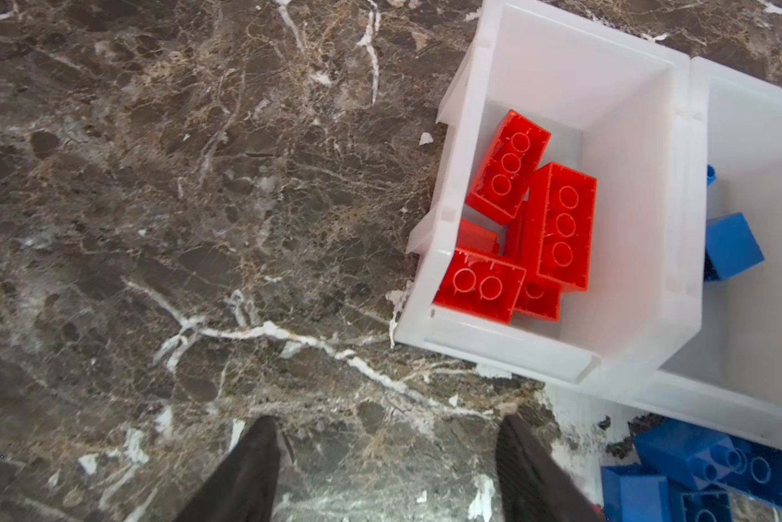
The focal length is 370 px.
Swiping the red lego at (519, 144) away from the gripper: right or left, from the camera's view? right
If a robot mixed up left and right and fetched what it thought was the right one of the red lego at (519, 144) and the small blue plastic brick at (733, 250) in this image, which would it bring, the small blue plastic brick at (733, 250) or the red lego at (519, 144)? the red lego
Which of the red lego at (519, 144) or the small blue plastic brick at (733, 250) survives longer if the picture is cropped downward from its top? the small blue plastic brick
